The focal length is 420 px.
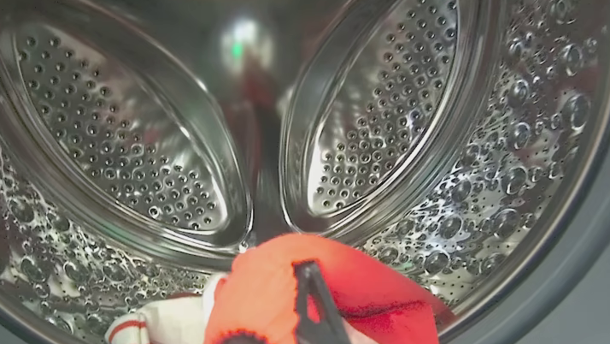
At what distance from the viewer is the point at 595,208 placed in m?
0.181

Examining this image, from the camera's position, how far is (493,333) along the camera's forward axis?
0.653 ft

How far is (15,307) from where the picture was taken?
188 mm

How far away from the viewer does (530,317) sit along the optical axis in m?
0.195
